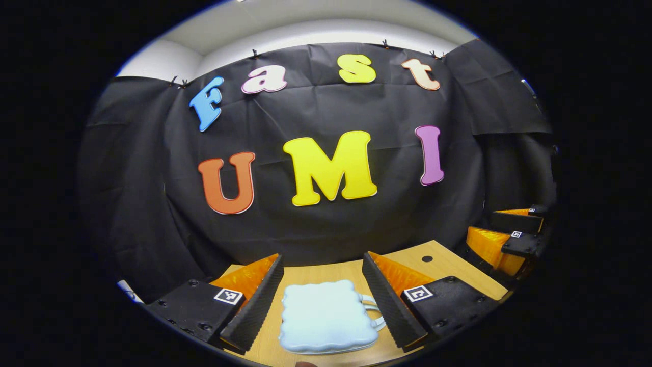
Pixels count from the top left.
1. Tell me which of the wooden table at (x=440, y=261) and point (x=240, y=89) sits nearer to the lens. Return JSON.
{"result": "wooden table at (x=440, y=261)"}
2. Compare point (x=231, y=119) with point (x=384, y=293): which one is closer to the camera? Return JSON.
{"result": "point (x=384, y=293)"}
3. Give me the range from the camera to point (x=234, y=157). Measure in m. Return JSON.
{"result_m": 0.61}
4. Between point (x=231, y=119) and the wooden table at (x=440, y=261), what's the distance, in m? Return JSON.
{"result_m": 1.16}
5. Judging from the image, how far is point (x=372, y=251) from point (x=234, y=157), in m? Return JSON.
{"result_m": 0.76}
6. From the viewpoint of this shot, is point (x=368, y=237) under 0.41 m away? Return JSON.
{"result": false}
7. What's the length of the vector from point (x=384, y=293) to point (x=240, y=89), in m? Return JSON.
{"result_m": 0.88}
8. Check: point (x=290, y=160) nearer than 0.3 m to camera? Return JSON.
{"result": false}
